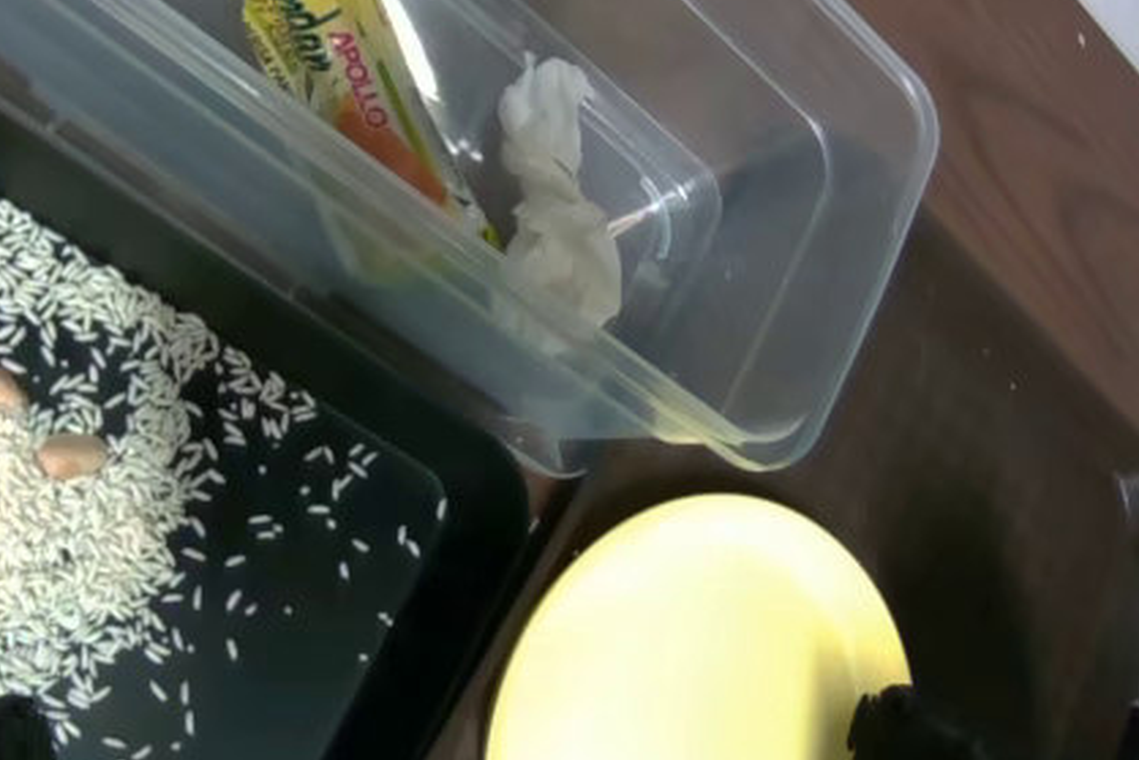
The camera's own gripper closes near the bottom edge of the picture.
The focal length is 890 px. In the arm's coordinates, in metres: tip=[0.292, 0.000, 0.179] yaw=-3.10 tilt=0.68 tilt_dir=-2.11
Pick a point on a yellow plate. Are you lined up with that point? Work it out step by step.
Yellow plate: at (709, 641)
Where the gripper would land if lowered straight down: (189, 592)
Offset right in the image ~ 0.191 m
Offset up in the image ~ -0.023 m
Image right, in the arm's axes = (cos(yaw), sin(yaw)) = (cos(-3.10), sin(-3.10)) = (-0.999, -0.042)
Image up, in the arm's axes = (-sin(yaw), cos(yaw)) = (0.042, -0.999)
Move = offset right * image right + offset up * image up = 0.191 * (-0.999, -0.042) + (-0.023) * (0.042, -0.999) = (-0.192, 0.015) m
Goal = tip + move = (0.292, 0.000) + (-0.192, 0.015) = (0.100, 0.015) m
Distance to move = sqrt((-0.192)**2 + 0.015**2) = 0.193 m
Lined up (within 0.02 m)? 0.193 >= 0.02, so no
